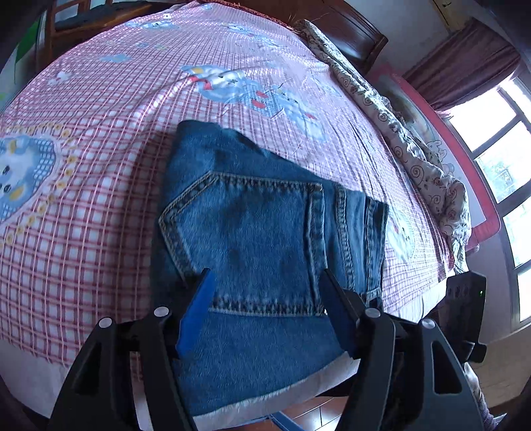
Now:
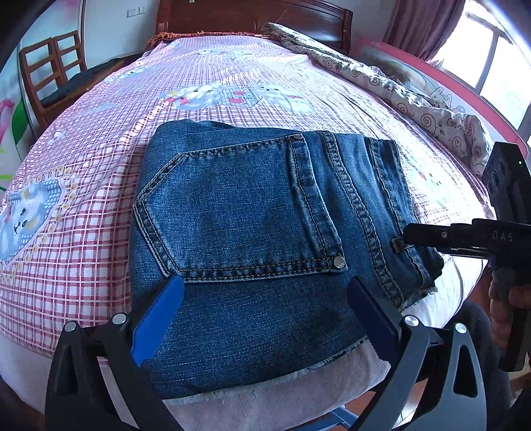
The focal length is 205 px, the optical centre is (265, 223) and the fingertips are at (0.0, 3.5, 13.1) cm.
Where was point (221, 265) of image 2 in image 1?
[245, 300]
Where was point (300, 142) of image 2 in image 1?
[319, 194]
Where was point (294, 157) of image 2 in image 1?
[312, 208]
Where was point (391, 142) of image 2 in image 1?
[384, 205]
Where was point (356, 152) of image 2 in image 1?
[357, 210]
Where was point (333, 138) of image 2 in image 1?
[344, 195]
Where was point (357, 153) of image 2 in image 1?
[357, 212]
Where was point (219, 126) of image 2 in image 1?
[245, 142]
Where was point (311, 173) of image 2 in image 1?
[321, 227]
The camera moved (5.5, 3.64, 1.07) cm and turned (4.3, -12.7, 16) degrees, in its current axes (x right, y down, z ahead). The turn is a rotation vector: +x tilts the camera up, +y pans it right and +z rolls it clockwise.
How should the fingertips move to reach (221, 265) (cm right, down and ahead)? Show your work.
Same point in image 1: (245, 300)
Lens distortion: small
With the camera's turn undone = (245, 300) rotated by (-4.3, 12.7, -16) degrees = (316, 315)
Shift in x = 316 - 221 = 95 px
Pixels from centre = 316 - 265 = 51 px
Depth = (focal length * move right - pixels from centre * move ahead) / shift = (205 * 5.5 - 51 * 1.07) / 95 = (1127.5 - 54.57) / 95 = 1072.93 / 95 = 11.3 cm
Right of the camera ≈ -2.5 cm
Down from the camera ≈ 2.5 cm
Offset = (right, down, depth) - fingertips = (-2.5, 2.5, 11.3) - (0.0, 3.5, 13.1) = (-2.5, -1.0, -1.8) cm
Would the fingertips close on that exact spot? maybe
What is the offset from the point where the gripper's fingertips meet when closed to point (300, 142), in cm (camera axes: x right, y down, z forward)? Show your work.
Same point in image 1: (319, 194)
Lens distortion: small
With the camera's turn undone = (319, 194) rotated by (-4.3, 12.7, -16) degrees = (361, 186)
Shift in x = 361 - 300 = 61 px
Pixels from centre = 361 - 265 = 96 px
Depth = (focal length * move right - pixels from centre * move ahead) / shift = (205 * 5.5 - 96 * 1.07) / 61 = (1127.5 - 102.72) / 61 = 1024.78 / 61 = 16.8 cm
Right of the camera ≈ 3.1 cm
Down from the camera ≈ -7.1 cm
Offset = (right, down, depth) - fingertips = (3.1, -7.1, 16.8) - (0.0, 3.5, 13.1) = (3.1, -10.6, 3.7) cm
Would the fingertips close on that exact spot? no
